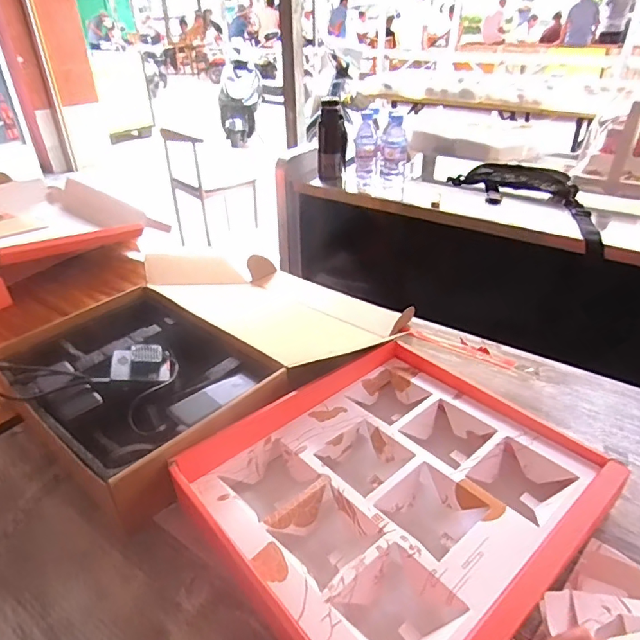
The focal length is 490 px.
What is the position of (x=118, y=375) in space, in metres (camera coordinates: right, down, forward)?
(-0.278, 0.077, 0.670)

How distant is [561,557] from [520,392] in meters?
0.294

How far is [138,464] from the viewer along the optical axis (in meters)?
0.520

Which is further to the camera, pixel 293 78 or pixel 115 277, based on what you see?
pixel 293 78

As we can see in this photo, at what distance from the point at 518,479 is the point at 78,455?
0.506m

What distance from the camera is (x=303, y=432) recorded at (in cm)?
61.3

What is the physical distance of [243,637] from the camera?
447 millimetres

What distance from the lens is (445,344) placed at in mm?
840

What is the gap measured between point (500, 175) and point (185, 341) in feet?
3.218

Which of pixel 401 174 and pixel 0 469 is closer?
pixel 0 469

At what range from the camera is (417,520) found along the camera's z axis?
1.778ft

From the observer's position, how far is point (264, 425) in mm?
619

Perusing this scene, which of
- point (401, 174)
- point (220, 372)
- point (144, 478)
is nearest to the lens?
point (144, 478)

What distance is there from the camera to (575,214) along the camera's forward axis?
3.651ft

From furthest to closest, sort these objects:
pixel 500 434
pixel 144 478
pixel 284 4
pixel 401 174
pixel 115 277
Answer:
pixel 284 4 → pixel 401 174 → pixel 115 277 → pixel 500 434 → pixel 144 478

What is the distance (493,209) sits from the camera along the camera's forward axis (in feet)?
3.962

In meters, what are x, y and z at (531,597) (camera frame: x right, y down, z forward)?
(0.186, 0.244, 0.427)

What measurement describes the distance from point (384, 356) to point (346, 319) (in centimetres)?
21.3

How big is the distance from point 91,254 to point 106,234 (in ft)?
0.421

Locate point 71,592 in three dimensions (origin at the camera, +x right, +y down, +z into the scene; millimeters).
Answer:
(-253, 276, 493)

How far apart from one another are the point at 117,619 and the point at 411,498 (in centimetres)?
32.0

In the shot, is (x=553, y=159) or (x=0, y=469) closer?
(x=0, y=469)

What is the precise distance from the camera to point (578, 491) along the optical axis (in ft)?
1.678
